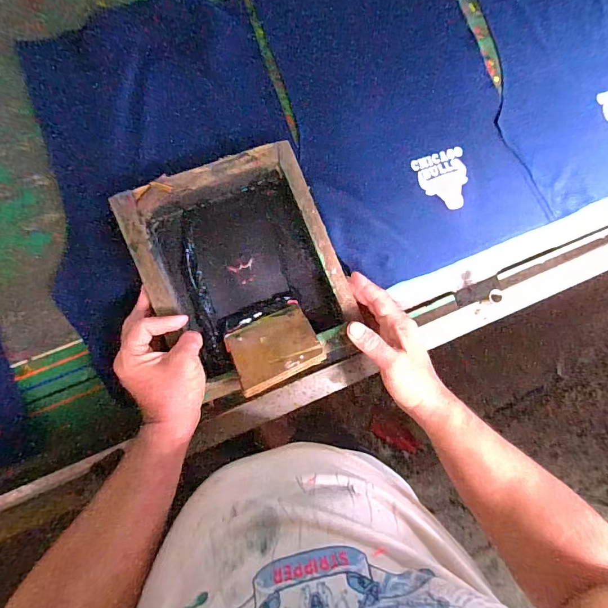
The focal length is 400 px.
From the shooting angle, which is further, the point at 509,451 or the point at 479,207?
the point at 479,207

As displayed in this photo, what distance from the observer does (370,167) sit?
57.6 cm

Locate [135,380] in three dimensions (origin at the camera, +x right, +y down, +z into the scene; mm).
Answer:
(-173, 79, 428)

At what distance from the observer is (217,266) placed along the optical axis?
0.533 metres

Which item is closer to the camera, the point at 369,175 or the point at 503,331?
the point at 369,175

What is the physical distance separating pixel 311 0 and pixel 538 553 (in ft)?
2.446

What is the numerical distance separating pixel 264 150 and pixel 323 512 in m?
0.410

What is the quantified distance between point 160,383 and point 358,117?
0.448 m

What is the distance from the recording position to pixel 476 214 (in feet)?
1.908

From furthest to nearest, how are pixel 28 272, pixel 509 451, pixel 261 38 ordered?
pixel 261 38 → pixel 28 272 → pixel 509 451

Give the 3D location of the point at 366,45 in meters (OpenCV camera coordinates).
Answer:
(0.095, -0.387, 0.604)

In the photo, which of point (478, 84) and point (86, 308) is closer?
point (86, 308)

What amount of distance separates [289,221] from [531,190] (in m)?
0.370

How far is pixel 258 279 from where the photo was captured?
54.6 centimetres

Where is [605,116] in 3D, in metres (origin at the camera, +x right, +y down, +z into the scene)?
(0.481, -0.299, 0.624)

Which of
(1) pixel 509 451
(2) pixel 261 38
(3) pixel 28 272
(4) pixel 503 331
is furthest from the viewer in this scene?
(4) pixel 503 331

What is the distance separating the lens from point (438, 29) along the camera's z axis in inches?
24.02

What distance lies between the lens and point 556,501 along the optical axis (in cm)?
37.2

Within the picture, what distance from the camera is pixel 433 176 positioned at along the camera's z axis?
0.583m

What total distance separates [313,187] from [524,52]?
401mm

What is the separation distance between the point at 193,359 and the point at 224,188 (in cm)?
21.9

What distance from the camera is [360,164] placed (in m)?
0.576

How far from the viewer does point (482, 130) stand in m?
0.594
